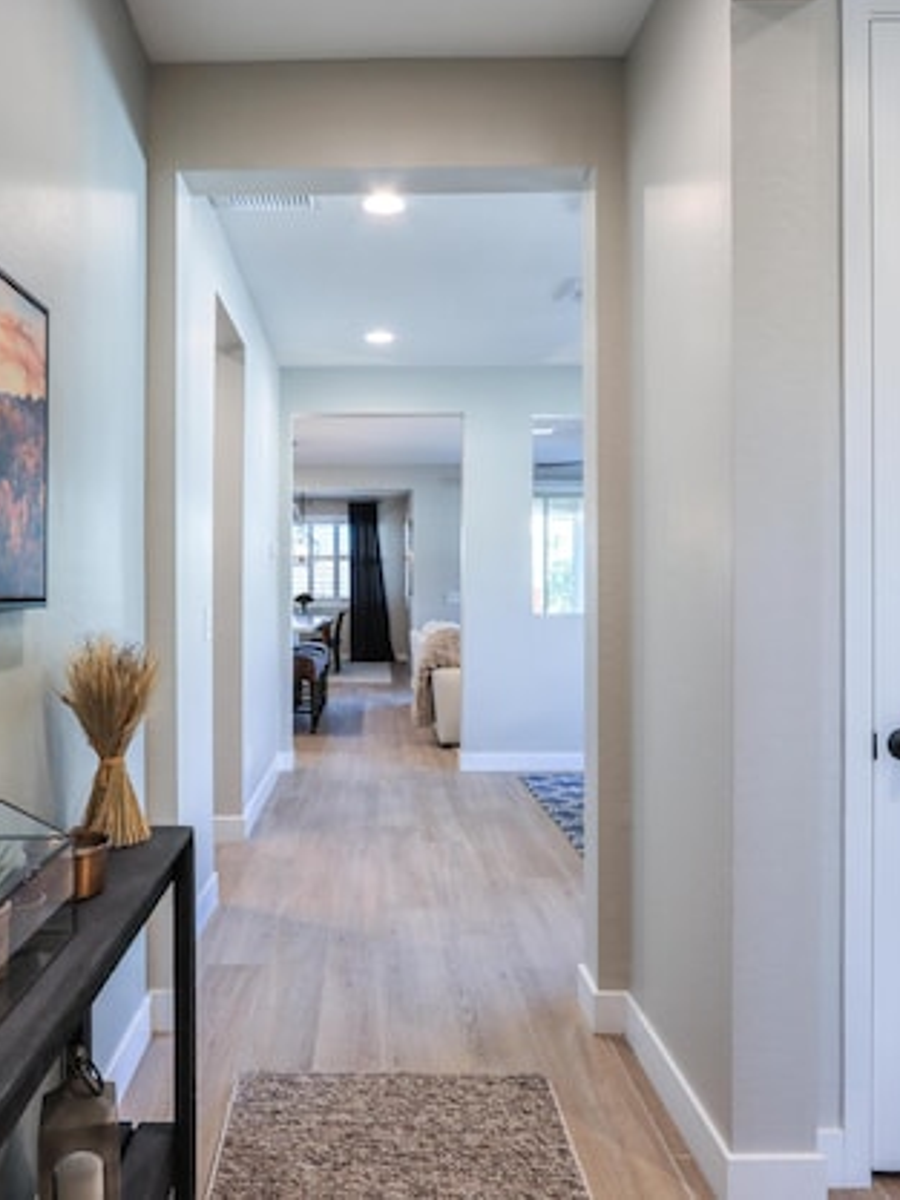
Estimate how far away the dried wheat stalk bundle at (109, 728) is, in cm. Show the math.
Edge pixels: (114, 640), (106, 841)
True span ≈ 37.6 cm
Apparent span = √((114 - 106)² + (841 - 640)²) = 201 px
Focal length ≈ 880 px
Depth = focal length · true span / apparent span = 880 · 37.6 / 201 = 164.6 cm
